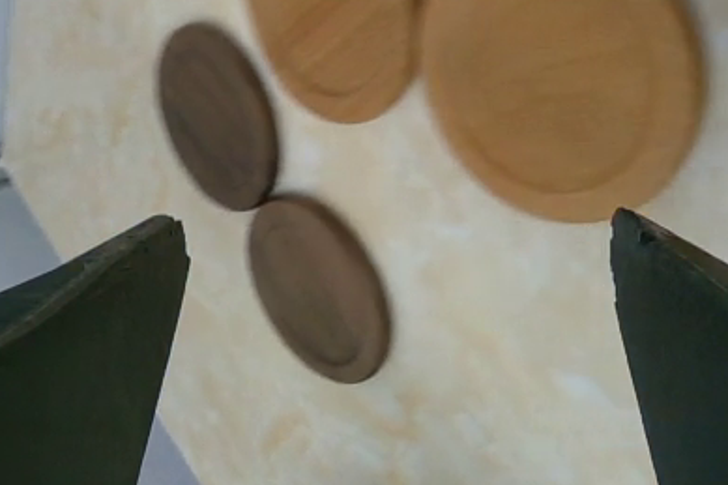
lateral offset of the dark brown round coaster at column 216, row 107 from the gripper fingers? A rough figure will do. left: 0.08 m
Moving forward 0.3 m along where it's aimed, does the hand stay short of the dark brown round coaster at column 216, row 107? (Y/N) N
